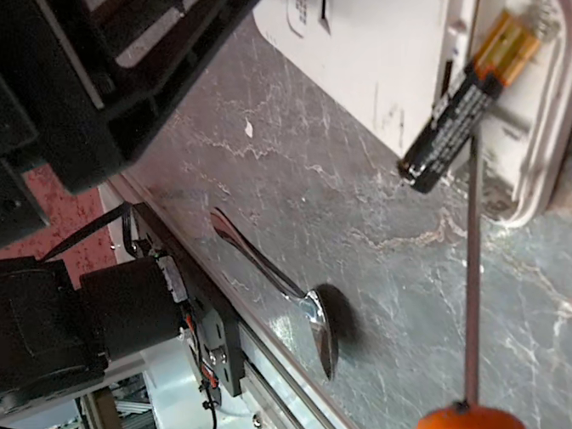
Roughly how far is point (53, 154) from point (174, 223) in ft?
1.104

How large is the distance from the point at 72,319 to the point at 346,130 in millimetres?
273

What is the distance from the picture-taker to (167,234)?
496mm

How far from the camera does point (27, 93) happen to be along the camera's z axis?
0.138 m

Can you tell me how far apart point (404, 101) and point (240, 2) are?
0.171 ft

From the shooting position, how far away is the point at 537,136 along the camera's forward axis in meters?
0.115

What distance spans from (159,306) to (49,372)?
3.03 inches

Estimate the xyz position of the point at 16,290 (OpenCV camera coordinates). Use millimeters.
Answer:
(-155, 46, 409)

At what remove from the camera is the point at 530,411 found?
0.492 feet

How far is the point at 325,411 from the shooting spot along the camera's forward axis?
29.7 cm

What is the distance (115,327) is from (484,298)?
324 mm

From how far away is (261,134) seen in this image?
11.01 inches

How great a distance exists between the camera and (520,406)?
6.04 inches

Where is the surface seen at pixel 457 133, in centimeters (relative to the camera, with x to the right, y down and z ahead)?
(3.9, -1.7, 12.5)

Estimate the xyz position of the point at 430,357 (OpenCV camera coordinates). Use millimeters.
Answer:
(50, 47, 192)

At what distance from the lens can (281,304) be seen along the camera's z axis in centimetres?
31.3

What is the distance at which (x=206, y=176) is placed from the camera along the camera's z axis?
37.2 cm

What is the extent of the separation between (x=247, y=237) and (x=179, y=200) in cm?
12.4
